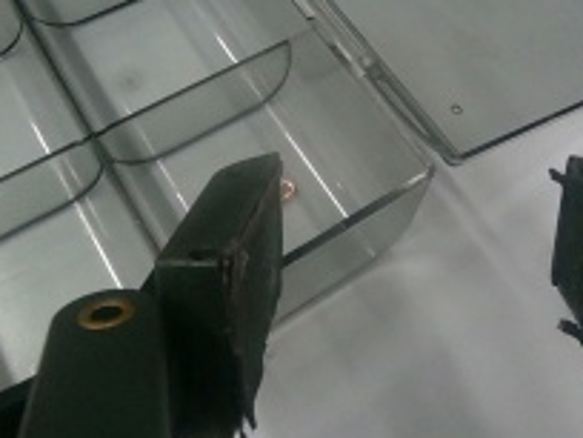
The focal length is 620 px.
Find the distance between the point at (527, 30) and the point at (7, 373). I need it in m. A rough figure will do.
roughly 0.19 meters
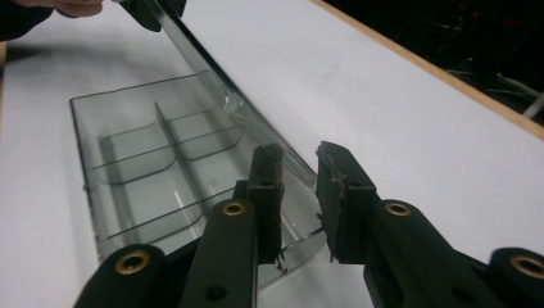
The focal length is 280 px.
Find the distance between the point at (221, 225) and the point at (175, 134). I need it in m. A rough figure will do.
roughly 0.21 meters
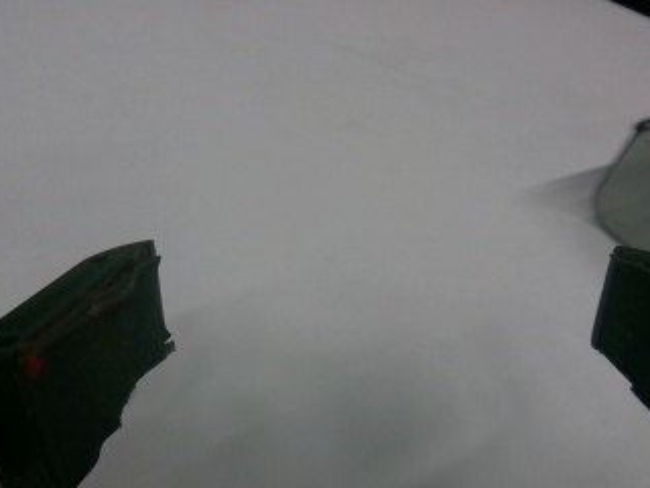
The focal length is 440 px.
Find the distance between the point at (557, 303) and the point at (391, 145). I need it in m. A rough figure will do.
roughly 0.11 meters
